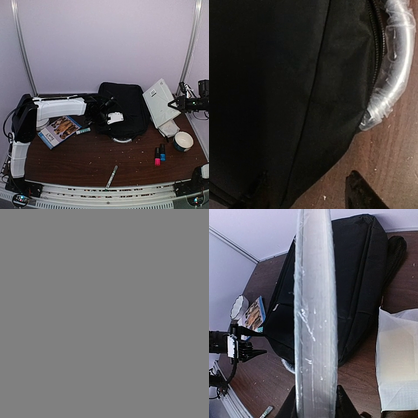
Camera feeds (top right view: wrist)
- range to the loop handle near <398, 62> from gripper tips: 0.098 meters
